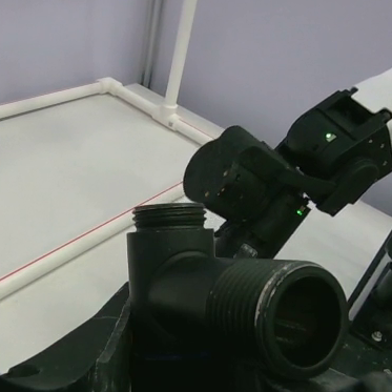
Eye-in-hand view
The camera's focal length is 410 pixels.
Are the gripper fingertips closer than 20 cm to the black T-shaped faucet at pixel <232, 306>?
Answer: Yes
